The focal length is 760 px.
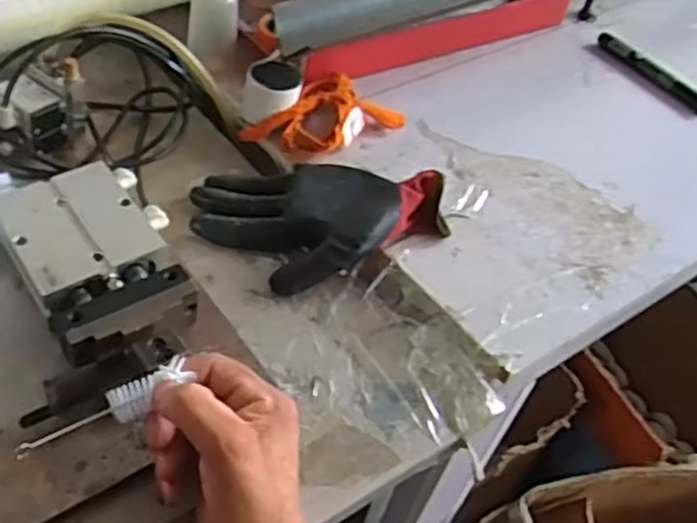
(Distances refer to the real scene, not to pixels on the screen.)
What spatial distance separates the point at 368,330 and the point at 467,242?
0.397 feet

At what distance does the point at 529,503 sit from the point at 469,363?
0.426 meters

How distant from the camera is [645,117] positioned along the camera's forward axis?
835 mm

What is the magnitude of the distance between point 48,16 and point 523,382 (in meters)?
0.564

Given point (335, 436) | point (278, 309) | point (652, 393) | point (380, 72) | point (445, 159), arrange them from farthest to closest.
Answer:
point (652, 393), point (380, 72), point (445, 159), point (278, 309), point (335, 436)

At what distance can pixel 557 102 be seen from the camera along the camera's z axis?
0.834m

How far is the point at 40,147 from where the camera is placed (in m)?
0.640

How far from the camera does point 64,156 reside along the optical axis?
0.671 meters

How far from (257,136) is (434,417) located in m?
0.306

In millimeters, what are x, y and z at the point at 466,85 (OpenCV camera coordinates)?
(123, -189, 829)

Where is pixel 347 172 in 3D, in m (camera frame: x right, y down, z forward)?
(-0.002, -0.075, 0.644)

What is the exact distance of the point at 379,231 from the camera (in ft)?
1.992

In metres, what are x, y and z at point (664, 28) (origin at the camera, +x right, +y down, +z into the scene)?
(0.372, -0.279, 0.959)

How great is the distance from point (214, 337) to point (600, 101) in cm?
51.1

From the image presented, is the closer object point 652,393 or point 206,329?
point 206,329

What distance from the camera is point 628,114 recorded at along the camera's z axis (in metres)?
0.834

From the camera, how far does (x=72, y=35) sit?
608 mm

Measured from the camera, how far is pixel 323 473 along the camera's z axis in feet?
1.628

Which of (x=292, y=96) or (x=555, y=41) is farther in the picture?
(x=555, y=41)

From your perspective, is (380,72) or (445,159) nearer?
(445,159)

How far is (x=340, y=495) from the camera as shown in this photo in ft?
1.596

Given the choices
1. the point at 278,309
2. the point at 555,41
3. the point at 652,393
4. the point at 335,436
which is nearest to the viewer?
the point at 335,436

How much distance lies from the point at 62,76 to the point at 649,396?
1.165 metres
